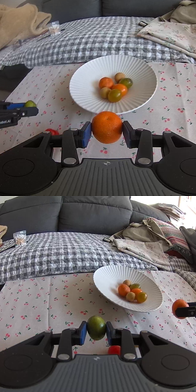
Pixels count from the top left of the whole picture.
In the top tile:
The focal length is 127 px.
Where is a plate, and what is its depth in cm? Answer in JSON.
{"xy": [86, 76], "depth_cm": 34.9}
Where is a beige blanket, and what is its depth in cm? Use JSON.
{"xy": [10, 27], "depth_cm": 79.2}
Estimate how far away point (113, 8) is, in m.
0.74
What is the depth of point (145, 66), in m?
0.33
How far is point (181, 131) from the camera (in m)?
0.22
